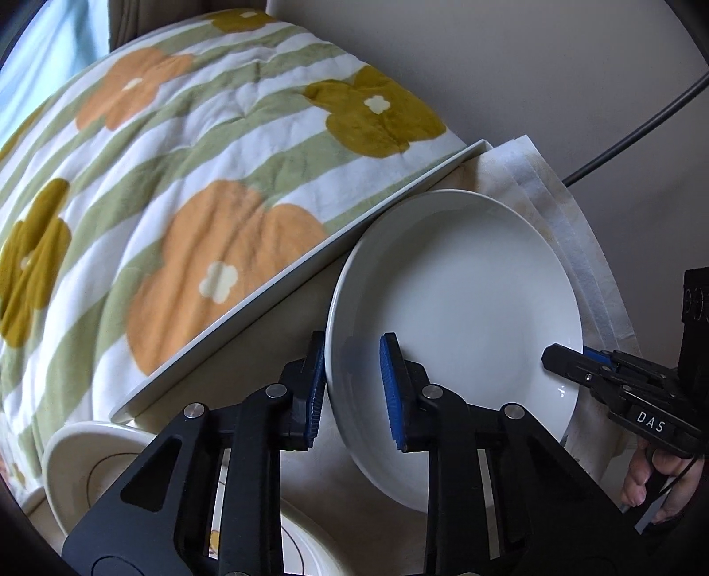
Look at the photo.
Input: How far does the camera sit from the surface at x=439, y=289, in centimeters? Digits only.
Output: 14.9
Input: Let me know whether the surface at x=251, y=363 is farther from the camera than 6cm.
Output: Yes
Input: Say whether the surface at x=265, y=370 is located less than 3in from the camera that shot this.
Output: No
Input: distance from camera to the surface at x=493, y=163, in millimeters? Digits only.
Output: 173
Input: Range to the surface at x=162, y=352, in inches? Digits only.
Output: 10.7
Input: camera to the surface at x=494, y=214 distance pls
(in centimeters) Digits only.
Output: 15.8
